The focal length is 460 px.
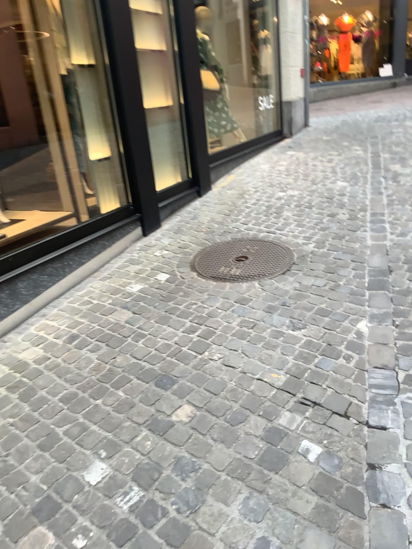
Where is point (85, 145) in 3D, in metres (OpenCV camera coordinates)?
(-1.03, -1.06, 3.93)

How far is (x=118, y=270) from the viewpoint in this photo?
3.38m

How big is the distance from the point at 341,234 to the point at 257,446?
87.1 inches

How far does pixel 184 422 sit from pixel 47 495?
0.58 m

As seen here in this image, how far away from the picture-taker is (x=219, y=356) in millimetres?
2312

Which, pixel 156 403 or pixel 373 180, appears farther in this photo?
pixel 373 180

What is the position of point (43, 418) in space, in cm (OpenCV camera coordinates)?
(-73, 67, 204)

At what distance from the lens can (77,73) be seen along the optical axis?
376cm

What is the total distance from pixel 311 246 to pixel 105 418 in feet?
6.77

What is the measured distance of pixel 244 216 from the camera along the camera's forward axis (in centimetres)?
411

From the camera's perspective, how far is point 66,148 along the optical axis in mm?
3961

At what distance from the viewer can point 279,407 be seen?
1.95m

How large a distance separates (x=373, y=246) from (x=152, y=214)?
5.87ft

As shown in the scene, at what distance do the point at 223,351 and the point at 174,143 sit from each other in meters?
2.77

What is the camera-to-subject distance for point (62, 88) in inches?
153

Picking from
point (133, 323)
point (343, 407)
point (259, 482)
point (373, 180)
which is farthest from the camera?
point (373, 180)

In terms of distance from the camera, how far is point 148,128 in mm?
4148

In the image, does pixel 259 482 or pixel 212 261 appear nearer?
pixel 259 482

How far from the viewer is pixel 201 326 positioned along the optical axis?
2.58 m

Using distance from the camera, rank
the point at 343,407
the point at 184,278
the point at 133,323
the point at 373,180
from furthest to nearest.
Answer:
the point at 373,180 > the point at 184,278 > the point at 133,323 > the point at 343,407

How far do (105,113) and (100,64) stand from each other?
368 mm

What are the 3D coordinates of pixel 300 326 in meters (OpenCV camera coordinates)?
(0.52, 0.31, 2.49)

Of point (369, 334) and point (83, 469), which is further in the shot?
point (369, 334)
